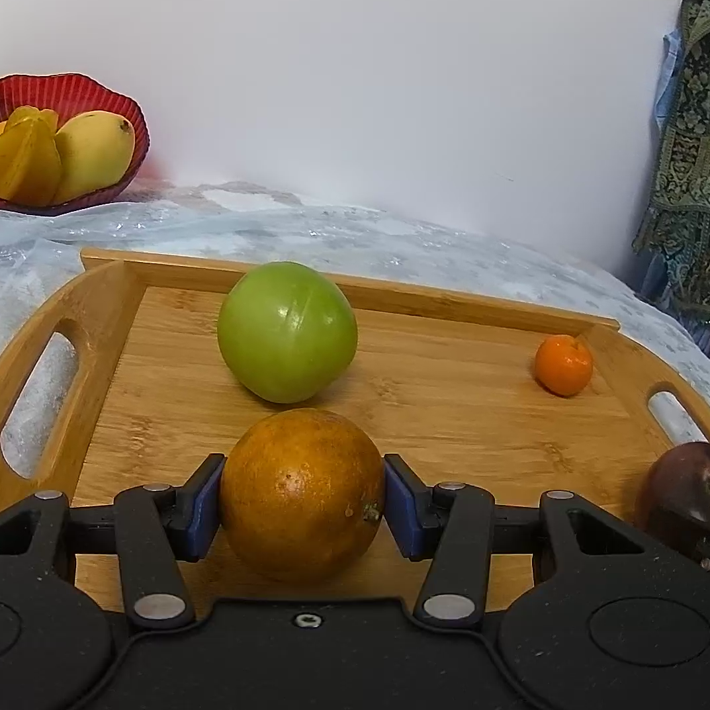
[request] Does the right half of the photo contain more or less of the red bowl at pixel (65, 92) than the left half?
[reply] Less
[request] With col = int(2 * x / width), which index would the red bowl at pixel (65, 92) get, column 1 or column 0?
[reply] Column 0
